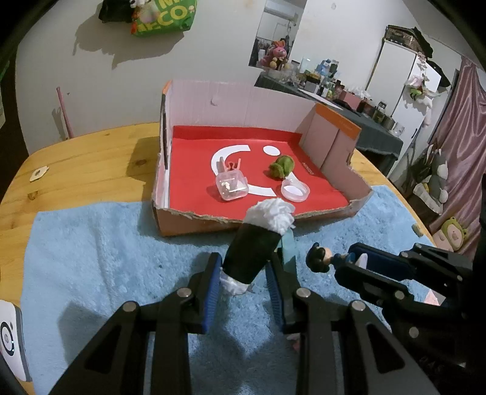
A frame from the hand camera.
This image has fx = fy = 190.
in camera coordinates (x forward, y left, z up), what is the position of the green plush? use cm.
(26.4, -5.8, 6.3)
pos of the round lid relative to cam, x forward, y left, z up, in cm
(25.9, -7.5, 2.8)
